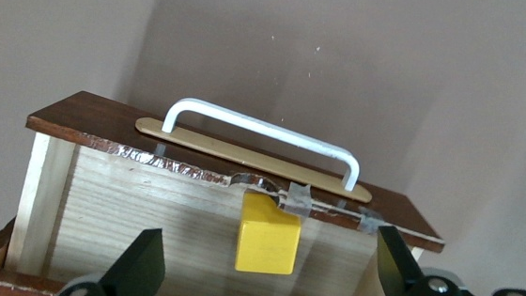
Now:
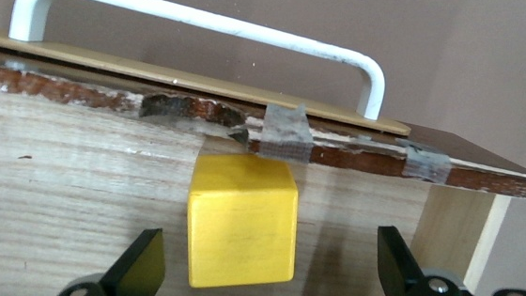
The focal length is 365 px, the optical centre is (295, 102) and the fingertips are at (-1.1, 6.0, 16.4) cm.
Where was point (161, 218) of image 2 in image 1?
[216, 225]
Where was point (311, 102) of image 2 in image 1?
[315, 174]
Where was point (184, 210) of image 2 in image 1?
[231, 222]
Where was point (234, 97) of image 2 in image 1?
[273, 173]
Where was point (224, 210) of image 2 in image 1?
[259, 232]
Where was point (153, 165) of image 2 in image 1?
[217, 195]
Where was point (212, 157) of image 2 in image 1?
[253, 195]
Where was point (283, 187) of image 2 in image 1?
[293, 224]
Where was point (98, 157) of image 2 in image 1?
[187, 186]
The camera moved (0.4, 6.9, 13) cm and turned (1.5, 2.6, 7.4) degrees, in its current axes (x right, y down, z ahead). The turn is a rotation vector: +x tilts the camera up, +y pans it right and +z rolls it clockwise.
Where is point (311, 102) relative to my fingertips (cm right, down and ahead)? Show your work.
Same point in image 1: (315, 174)
Lens distortion: small
Without the rotation = (315, 174) rotated by (-1.5, -2.6, -7.4) degrees = (308, 182)
Shift in y = 182 - 102 = 80 px
Pixels from centre = 182 - 102 = 80 px
Depth = (focal length · move down - pixels from centre · move ahead) / shift = (365 · 6.9 - 80 · 13) / 80 = (2518.5 - 1040) / 80 = 1478.5 / 80 = 18.5 cm
Right of the camera = (x - centre x) · depth / focal length = (311 - 295) · 18.5 / 365 = 0.8 cm
Down from the camera = (y - centre y) · depth / focal length = (102 - 102) · 18.5 / 365 = 0.0 cm
From the fingertips = (right, down, depth) - fingertips = (0.8, 0.0, 18.5) - (-1.1, 6.0, 16.4) = (1.9, -6.0, 2.1) cm
Between the fingers? no
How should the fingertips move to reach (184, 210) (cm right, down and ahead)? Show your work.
Same point in image 1: (231, 222)
Lens distortion: small
Without the rotation = (231, 222) rotated by (-1.5, -2.6, -7.4) degrees = (230, 242)
Shift in x = 230 - 184 = 46 px
Pixels from centre = 230 - 295 = -65 px
Depth = (focal length · move right - pixels from centre · move ahead) / shift = (365 · 0.4 - (-65) · 13) / 46 = (146 - (-845)) / 46 = 991 / 46 = 21.5 cm
Right of the camera = (x - centre x) · depth / focal length = (184 - 295) · 21.5 / 365 = -6.5 cm
Down from the camera = (y - centre y) · depth / focal length = (210 - 102) · 21.5 / 365 = 6.4 cm
From the fingertips = (right, down, depth) - fingertips = (-6.5, 6.4, 21.5) - (-1.1, 6.0, 16.4) = (-5.4, 0.4, 5.1) cm
Between the fingers? no
